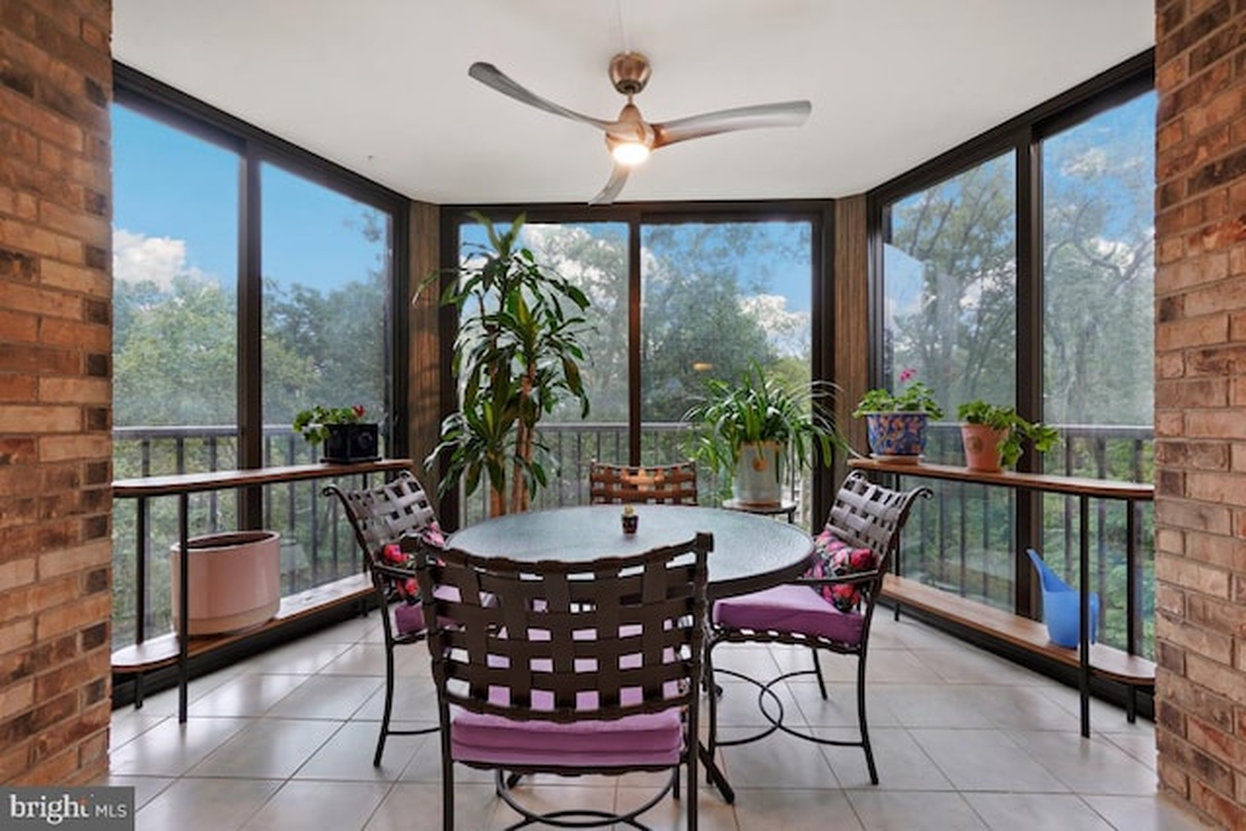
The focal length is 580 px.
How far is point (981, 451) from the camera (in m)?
2.678
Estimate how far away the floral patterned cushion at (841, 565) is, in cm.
197.5
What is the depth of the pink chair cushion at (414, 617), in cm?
200.2
